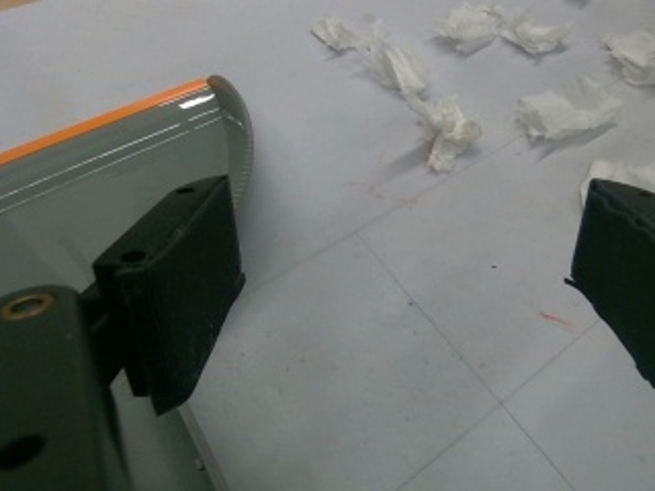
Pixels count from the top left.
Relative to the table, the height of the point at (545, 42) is 0.0 centimeters.
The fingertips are 7.6 centimeters off the table.
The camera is 16.3 centimeters above the table.
